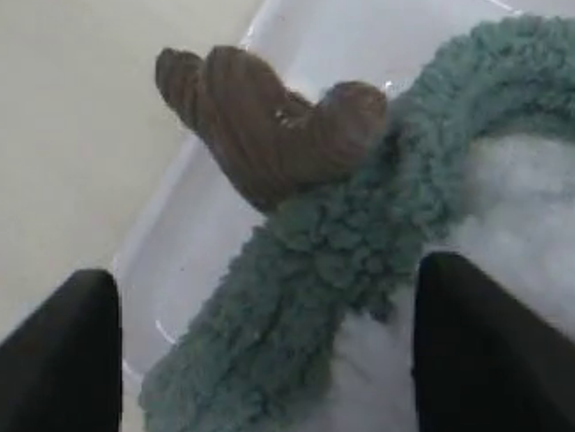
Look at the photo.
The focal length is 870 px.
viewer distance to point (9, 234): 0.321 meters.
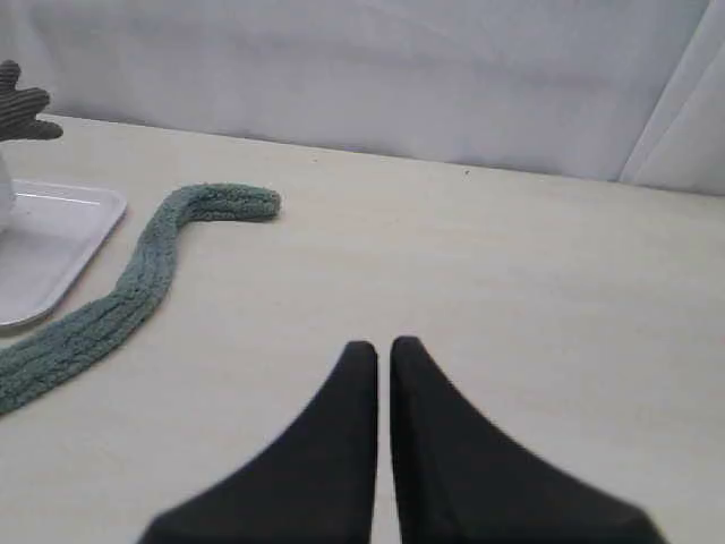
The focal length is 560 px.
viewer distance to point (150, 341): 0.384 meters.
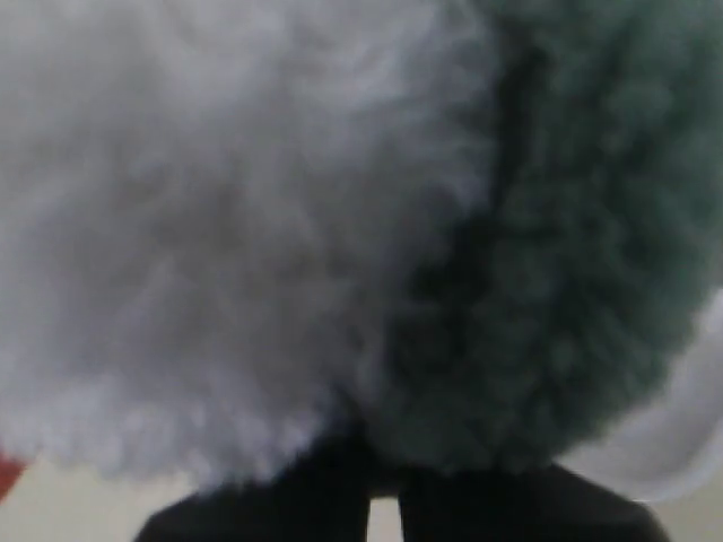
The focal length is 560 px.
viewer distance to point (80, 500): 0.290 meters.
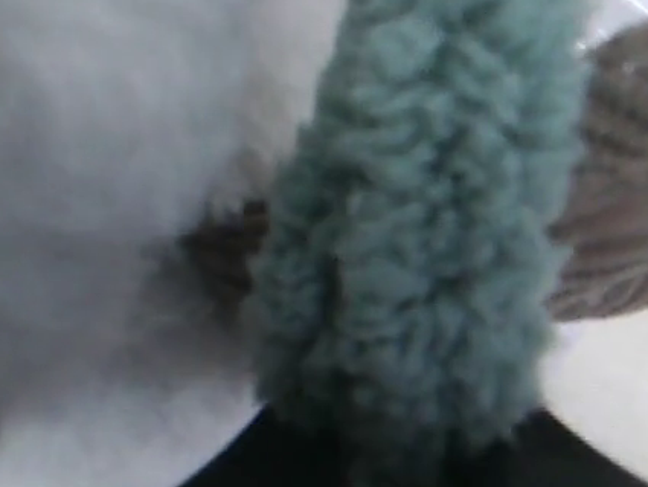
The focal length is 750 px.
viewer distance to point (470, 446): 0.081 meters.
